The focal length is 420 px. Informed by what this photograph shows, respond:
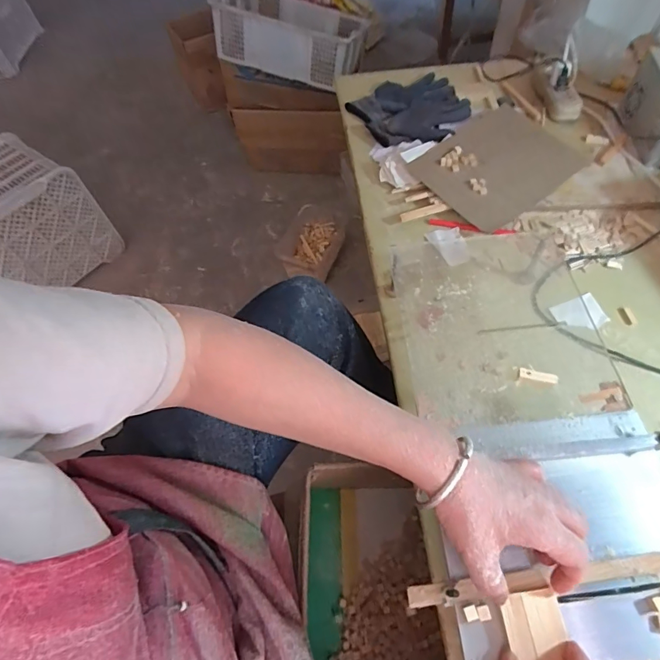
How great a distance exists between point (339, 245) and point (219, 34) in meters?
0.672

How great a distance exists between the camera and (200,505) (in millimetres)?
431

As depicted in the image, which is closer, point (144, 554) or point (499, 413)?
point (144, 554)

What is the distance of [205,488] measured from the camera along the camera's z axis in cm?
45.6

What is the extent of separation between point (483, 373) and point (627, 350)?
260 millimetres

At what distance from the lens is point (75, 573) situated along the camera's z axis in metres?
0.232

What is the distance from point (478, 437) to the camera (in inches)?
16.63

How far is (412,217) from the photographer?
2.200 feet

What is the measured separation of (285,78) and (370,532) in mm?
1185

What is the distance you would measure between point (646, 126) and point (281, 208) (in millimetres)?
1159

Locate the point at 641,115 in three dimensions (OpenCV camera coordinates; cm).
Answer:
(56.1, -38.7, 70.5)

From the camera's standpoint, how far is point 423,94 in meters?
0.796

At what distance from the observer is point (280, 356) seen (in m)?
0.330

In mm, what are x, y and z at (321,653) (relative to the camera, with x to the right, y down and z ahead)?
(-9, 458, 625)

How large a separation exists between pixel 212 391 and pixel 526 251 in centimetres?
53.9

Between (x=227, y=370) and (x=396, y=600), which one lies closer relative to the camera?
(x=227, y=370)

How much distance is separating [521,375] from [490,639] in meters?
0.237

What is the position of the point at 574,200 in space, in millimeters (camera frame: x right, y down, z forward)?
(407, -217, 666)

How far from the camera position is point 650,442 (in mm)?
393

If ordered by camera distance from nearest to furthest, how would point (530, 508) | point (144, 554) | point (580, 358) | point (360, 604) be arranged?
point (530, 508) → point (144, 554) → point (580, 358) → point (360, 604)

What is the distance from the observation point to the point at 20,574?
200 millimetres

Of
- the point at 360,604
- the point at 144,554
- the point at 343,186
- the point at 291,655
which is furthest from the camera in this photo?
the point at 343,186

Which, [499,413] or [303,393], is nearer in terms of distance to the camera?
[303,393]
